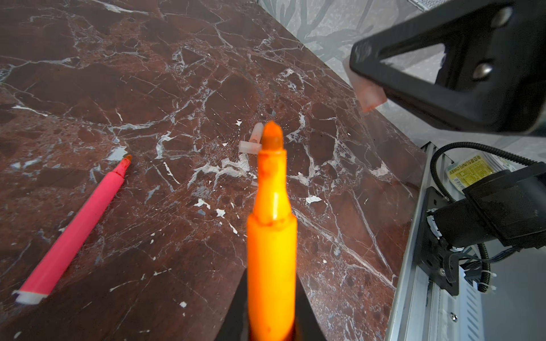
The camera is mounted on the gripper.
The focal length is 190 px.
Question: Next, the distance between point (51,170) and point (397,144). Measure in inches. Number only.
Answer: 23.4

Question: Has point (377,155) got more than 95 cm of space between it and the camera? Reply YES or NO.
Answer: NO

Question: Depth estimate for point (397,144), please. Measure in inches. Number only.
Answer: 18.6

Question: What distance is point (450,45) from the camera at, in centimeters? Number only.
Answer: 12.0

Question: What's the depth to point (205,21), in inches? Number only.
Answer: 16.8

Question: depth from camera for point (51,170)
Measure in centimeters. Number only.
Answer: 17.6

